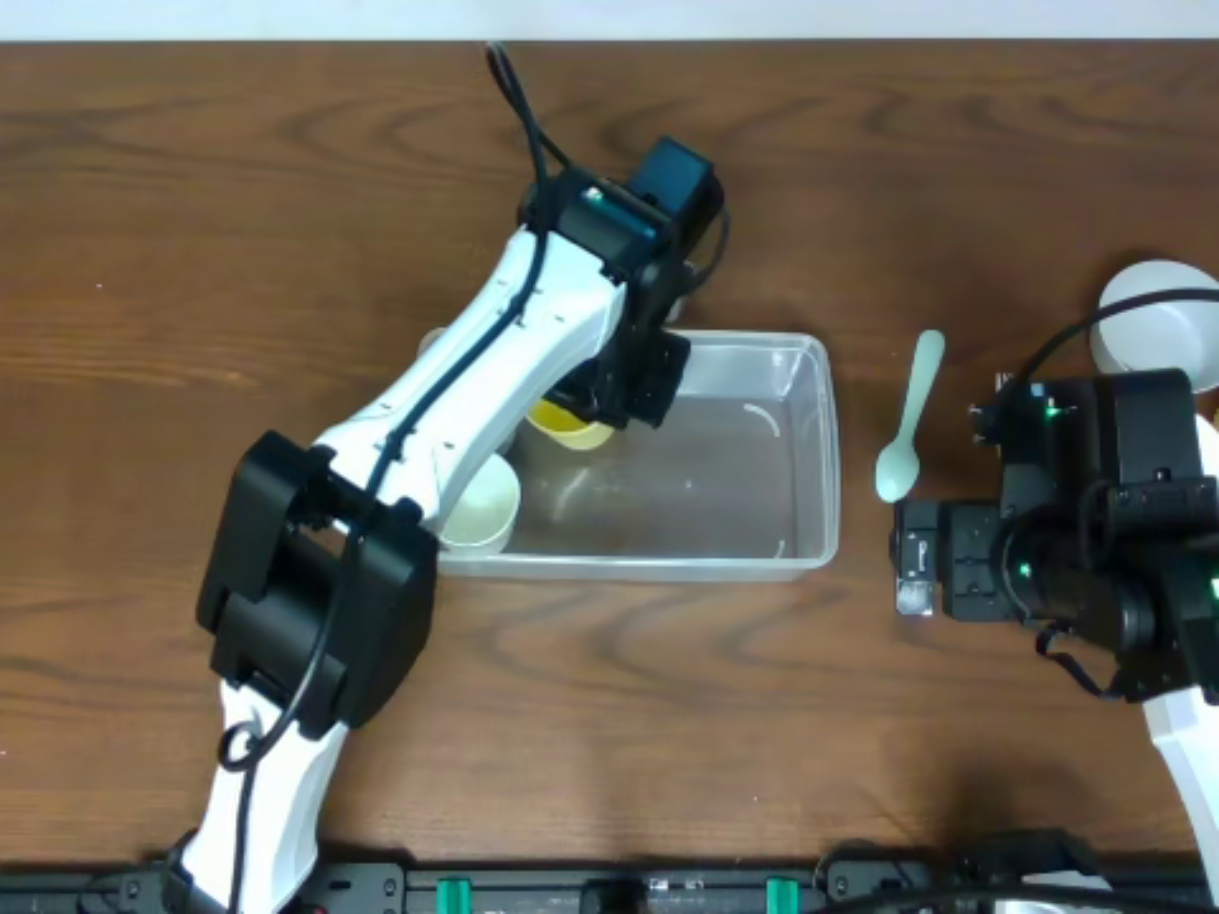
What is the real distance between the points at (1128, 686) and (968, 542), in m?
0.152
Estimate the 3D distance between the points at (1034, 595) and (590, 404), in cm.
29.9
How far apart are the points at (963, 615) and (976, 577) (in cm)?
2.2
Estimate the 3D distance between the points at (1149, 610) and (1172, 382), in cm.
11.2
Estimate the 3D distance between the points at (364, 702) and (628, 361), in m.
0.300
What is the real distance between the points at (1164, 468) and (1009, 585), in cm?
12.6
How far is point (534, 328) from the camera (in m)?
0.552
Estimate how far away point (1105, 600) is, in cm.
48.0
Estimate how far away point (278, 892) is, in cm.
64.6
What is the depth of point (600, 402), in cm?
75.9
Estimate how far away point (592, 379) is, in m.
0.733
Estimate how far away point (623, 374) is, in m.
0.729
